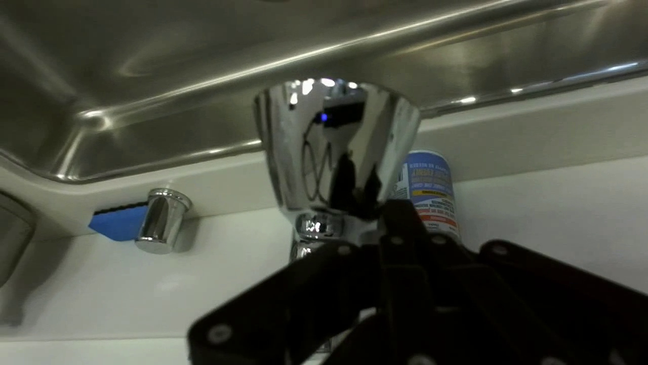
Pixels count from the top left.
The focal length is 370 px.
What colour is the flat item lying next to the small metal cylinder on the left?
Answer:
Blue
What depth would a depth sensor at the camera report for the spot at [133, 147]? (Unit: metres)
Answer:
Its depth is about 0.473 m.
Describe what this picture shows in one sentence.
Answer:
A dark robot gripper is at a shiny, flared metal object beside a stainless steel sink, with a can, a small metal cylinder and a blue item on the white surface nearby.
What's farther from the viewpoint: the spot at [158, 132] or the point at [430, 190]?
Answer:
I'd go with the spot at [158, 132].
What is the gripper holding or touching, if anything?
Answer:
It appears to be at a shiny, flared metal object, though it's hard to tell whether it is gripping it.
